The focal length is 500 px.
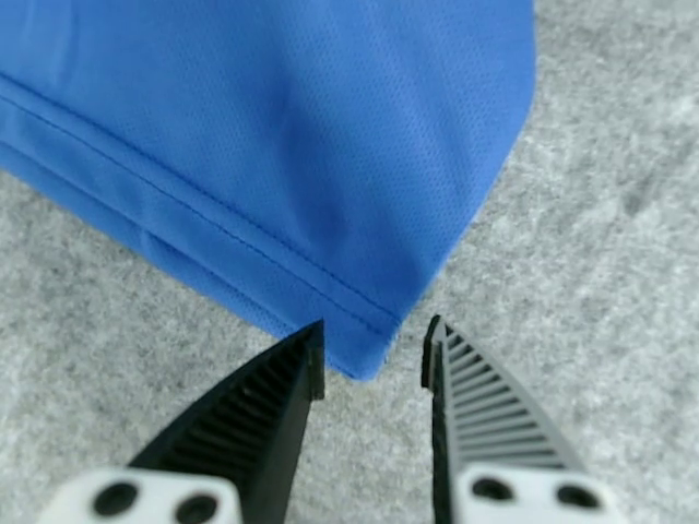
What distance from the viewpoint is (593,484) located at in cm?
7.3

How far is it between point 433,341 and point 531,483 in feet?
0.137

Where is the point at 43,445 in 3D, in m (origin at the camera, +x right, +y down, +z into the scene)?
(-0.089, 0.056, 0.148)

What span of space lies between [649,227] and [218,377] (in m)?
0.125

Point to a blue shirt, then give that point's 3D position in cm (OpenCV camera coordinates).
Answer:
(274, 143), at (-1.8, -3.0, 13.3)

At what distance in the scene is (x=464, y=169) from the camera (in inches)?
5.07

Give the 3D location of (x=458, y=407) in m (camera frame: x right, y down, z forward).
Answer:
(0.022, 0.028, 0.092)

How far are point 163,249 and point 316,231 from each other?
0.142ft

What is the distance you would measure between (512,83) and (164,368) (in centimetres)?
12.3

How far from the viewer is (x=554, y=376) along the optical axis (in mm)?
138

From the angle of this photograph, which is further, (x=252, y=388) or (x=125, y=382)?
(x=125, y=382)

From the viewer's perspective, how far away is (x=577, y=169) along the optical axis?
132mm

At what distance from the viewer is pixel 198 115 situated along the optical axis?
0.135 metres

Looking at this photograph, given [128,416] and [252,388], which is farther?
[128,416]

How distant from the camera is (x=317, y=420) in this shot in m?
0.143

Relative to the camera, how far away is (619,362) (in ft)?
0.447

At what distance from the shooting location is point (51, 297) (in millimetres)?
143
